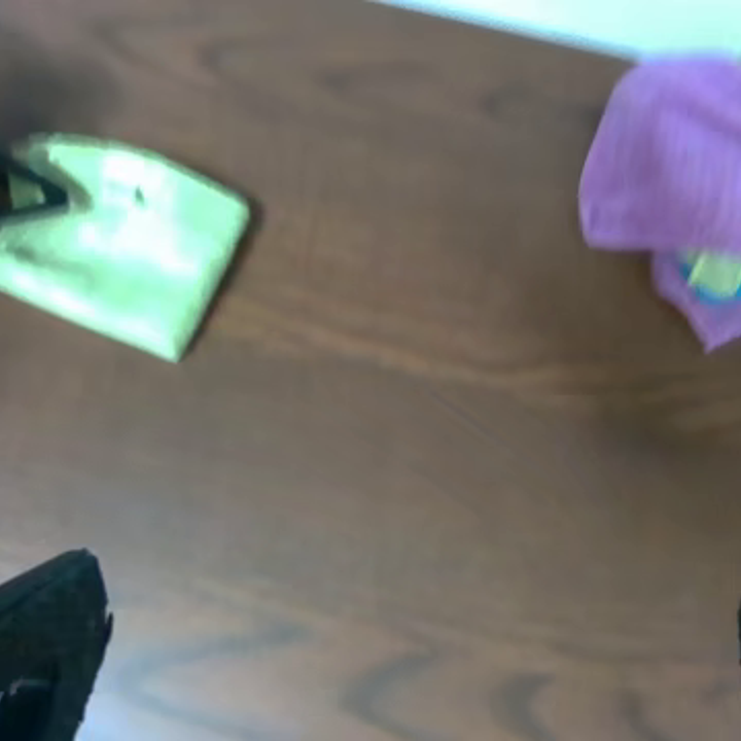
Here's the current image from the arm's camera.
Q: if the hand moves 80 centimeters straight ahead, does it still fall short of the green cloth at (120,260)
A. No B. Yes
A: A
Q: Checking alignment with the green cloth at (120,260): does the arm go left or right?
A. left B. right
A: A
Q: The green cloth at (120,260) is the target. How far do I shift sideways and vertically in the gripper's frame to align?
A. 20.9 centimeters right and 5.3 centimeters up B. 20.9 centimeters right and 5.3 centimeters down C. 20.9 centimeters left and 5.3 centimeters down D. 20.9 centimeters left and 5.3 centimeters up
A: C
